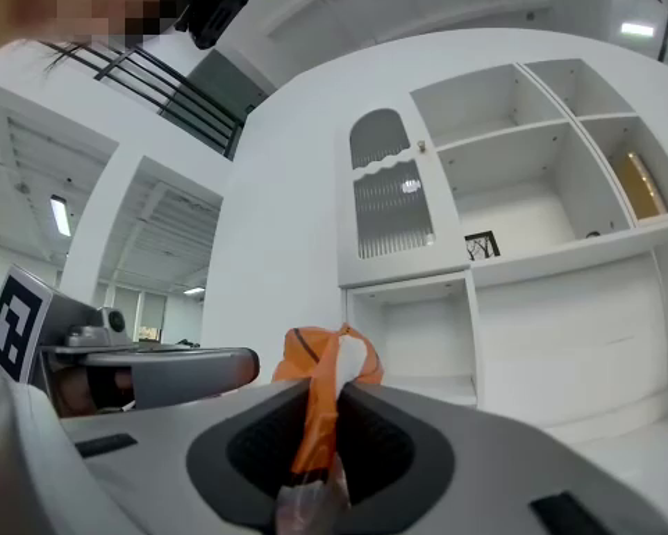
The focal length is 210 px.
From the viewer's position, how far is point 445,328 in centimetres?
55.9

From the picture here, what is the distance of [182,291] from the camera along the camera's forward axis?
4.873m

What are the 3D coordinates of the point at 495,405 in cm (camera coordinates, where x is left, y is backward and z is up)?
(-44.1, -42.7, -37.3)

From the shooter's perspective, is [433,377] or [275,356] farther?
[275,356]

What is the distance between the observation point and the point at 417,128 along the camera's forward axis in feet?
1.677

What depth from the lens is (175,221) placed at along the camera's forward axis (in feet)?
7.245

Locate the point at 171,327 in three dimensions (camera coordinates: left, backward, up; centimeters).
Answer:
(475.4, -510.0, -174.0)

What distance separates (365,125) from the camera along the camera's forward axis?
625 mm

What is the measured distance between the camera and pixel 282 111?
5.476 ft

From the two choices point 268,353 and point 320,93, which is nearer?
point 268,353

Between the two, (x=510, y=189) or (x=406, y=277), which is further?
(x=510, y=189)

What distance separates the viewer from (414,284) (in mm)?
436

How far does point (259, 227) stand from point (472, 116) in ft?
4.036

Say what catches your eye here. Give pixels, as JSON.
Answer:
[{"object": "pack", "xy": [322, 359]}]

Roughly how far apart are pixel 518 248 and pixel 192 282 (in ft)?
17.792

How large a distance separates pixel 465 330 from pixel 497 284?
0.528 ft

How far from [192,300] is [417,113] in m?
6.936

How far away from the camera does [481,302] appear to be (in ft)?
1.759
